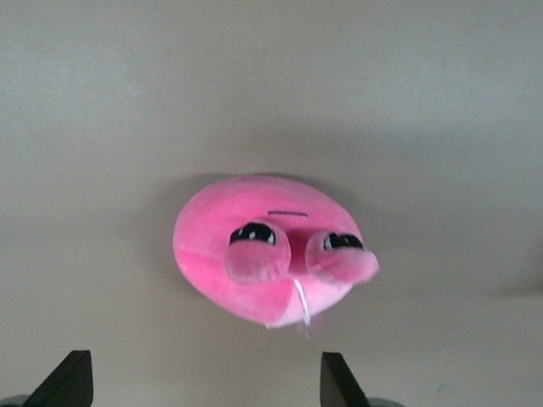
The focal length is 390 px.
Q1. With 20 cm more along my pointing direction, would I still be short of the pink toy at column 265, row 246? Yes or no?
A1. No.

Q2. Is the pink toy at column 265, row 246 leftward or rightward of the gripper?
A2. Right.

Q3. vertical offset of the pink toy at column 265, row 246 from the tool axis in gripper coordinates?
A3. Up by 3.9 cm.

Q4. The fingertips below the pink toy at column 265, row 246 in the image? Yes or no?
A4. Yes.

